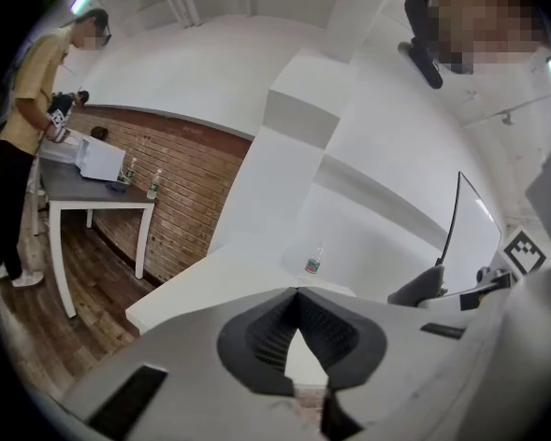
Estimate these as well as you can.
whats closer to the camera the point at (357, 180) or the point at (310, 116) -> The point at (310, 116)
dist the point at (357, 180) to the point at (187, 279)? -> About 1070 mm
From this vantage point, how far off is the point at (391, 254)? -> About 932 mm
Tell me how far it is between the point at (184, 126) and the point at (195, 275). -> About 1120 mm
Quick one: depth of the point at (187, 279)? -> About 362 mm
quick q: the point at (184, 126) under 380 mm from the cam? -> Nope
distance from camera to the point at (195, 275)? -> About 402 mm
